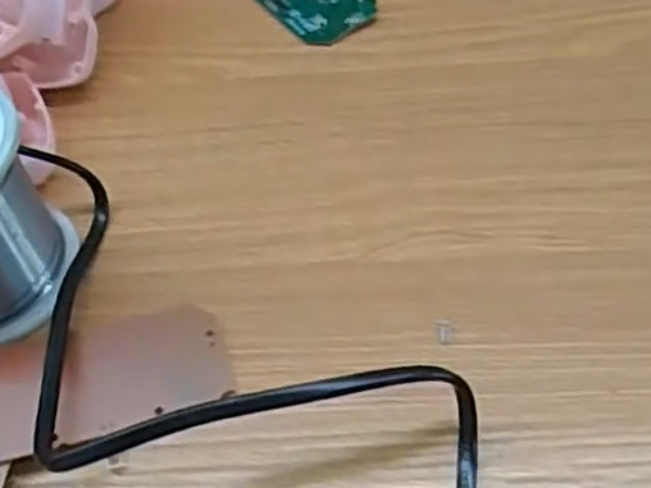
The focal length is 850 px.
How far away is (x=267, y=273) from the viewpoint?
0.28 m

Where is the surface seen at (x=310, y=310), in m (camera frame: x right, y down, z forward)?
(-0.005, 0.021, 0.274)

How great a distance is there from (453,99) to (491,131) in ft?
0.07

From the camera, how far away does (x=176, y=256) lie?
292 millimetres

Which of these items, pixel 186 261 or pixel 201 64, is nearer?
pixel 186 261

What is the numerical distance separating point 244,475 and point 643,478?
0.11 meters

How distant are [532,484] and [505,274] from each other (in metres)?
0.07

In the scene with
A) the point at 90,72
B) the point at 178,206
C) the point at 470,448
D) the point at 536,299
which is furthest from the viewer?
the point at 90,72

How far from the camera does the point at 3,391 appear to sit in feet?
0.84

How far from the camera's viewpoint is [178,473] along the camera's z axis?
0.808 feet

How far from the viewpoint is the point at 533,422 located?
0.803 ft

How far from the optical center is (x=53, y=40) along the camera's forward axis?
0.34 m

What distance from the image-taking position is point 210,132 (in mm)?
333

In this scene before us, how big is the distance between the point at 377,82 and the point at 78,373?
0.16 metres

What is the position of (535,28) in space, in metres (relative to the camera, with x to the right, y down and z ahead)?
(0.087, -0.089, 0.349)

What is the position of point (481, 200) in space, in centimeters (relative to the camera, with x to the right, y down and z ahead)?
(5.4, -1.5, 29.7)

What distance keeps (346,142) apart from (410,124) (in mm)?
25

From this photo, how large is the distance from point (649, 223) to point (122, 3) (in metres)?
0.25

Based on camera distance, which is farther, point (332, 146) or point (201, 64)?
point (201, 64)

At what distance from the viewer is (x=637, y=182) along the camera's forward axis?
29.4 centimetres

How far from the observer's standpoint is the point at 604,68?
0.33 meters

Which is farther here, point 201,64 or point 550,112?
point 201,64

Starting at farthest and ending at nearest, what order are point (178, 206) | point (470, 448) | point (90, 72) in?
point (90, 72), point (178, 206), point (470, 448)
